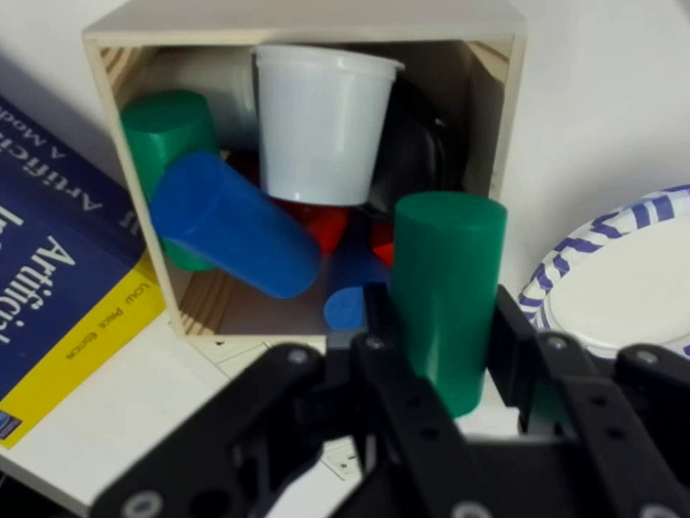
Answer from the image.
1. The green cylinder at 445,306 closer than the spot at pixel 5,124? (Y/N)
Y
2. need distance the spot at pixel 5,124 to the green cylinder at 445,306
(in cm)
20.0 centimetres
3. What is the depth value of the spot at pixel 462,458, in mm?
81 millimetres
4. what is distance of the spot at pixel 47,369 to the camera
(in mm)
276 millimetres
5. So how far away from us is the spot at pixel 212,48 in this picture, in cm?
17.8 centimetres
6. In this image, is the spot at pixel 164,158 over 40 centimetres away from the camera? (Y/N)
N
